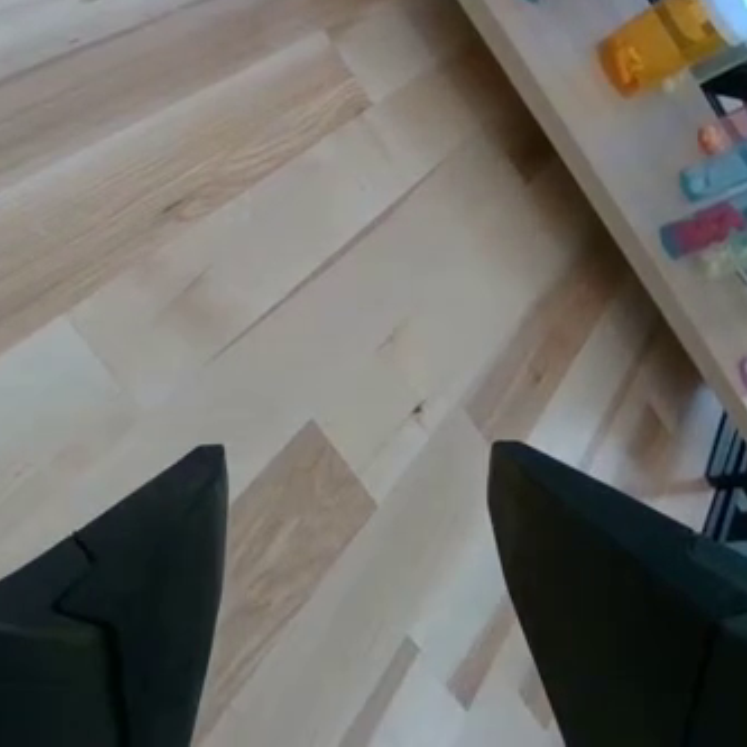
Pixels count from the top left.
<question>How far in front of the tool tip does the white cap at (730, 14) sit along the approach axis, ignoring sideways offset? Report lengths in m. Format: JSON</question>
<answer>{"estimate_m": 0.328}</answer>
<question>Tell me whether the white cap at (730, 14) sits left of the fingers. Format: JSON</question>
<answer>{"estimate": false}</answer>
